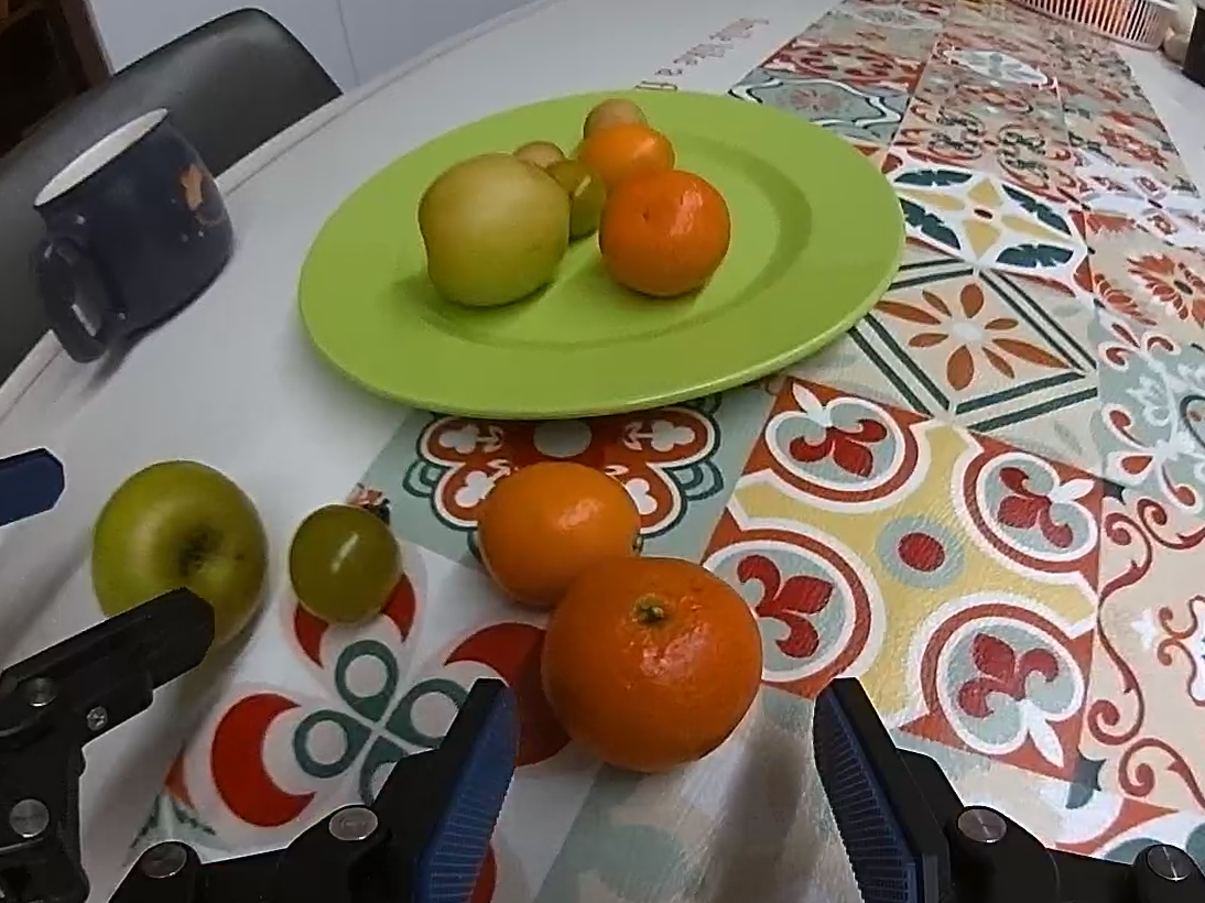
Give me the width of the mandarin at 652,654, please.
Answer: 4 centimeters
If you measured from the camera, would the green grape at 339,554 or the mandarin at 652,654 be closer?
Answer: The mandarin
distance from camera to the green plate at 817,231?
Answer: 22 centimeters
